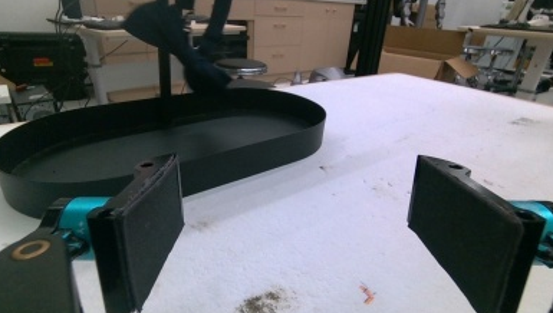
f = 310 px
Question: Checking: how far is the point at (102, 68) from my camera right now?
(A) 84.7 centimeters
(B) 169.0 centimeters
Answer: B

Question: Estimate the distance from the camera to the point at (359, 185).
(A) 26.5 centimeters
(B) 51.1 centimeters
Answer: A

Question: Which of these is closer to the viewer: the point at (234, 56) or the point at (448, 264)?
(A) the point at (234, 56)
(B) the point at (448, 264)
Answer: B

Question: Please determine how far apart the point at (359, 185) and the point at (273, 29) are.
(A) 170.7 centimeters
(B) 319.5 centimeters
(C) 48.7 centimeters
(D) 91.2 centimeters
Answer: B

Question: Calculate the distance from the point at (86, 191) to the point at (102, 68).
(A) 1314.3 centimeters
(B) 348.8 centimeters
(C) 179.7 centimeters
(D) 677.1 centimeters
Answer: C

Question: How far off is the point at (272, 309) from whoever took this picture?
(A) 6.9 centimeters
(B) 33.2 centimeters
(C) 15.2 centimeters
(D) 72.5 centimeters
Answer: C

Question: Determine whether the point at (86, 191) is located at a distance greater than 50 centimeters from the camera.
(A) No
(B) Yes
Answer: A

Question: How far does the point at (273, 29) lie from the point of view of this shot?
(A) 317.3 centimeters
(B) 153.1 centimeters
Answer: A

